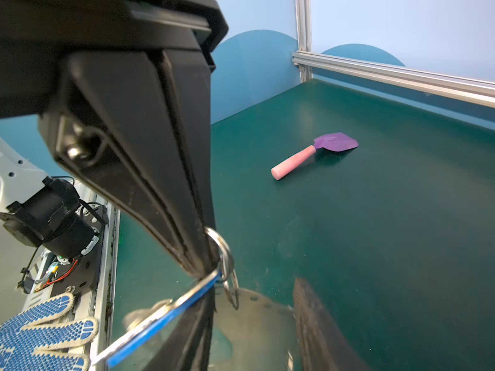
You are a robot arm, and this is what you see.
### After a horizontal flip (left swapped with right), which half of the image would the purple shovel be in, left or right?
A. left
B. right
A. left

### Camera's-eye view: which sideways move, left or right, would risk hitting the pink handle?
A. left
B. right
B. right

### In photo terms, if a rope tied to the purple shovel is pulled leftwards, does the purple shovel move away from the centre or toward the centre?
A. toward the centre
B. away from the centre
A. toward the centre

